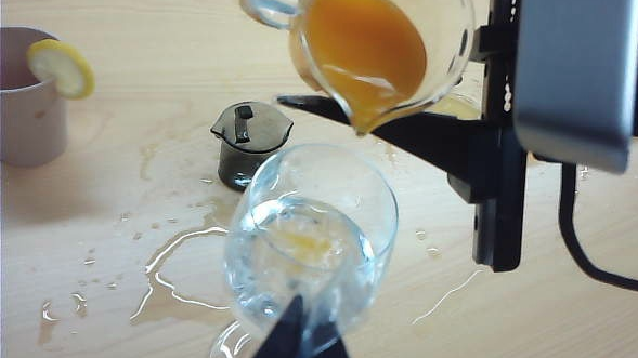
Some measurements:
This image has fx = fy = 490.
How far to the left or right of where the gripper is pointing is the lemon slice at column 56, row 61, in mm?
left by 200 millimeters

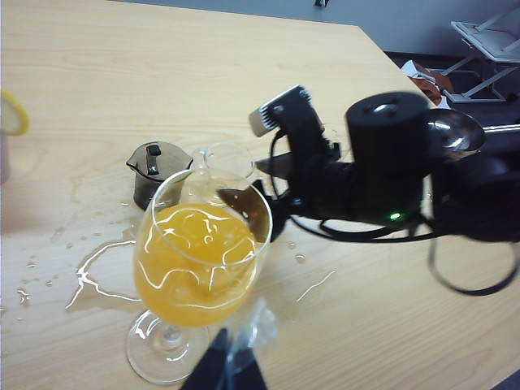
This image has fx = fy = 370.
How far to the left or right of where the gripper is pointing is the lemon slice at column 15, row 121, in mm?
left by 212 millimeters

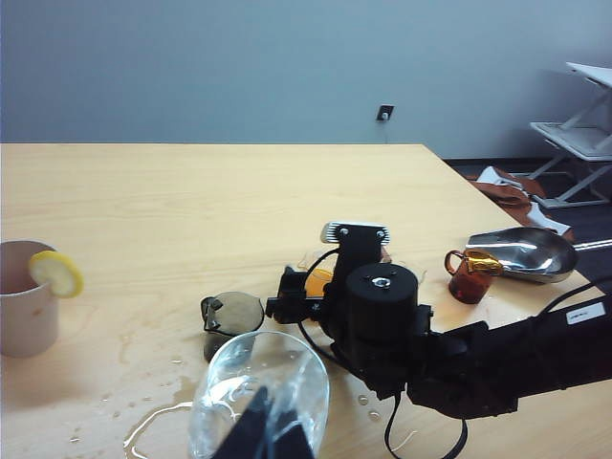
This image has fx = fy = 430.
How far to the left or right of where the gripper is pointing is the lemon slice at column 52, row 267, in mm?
left by 215 millimeters

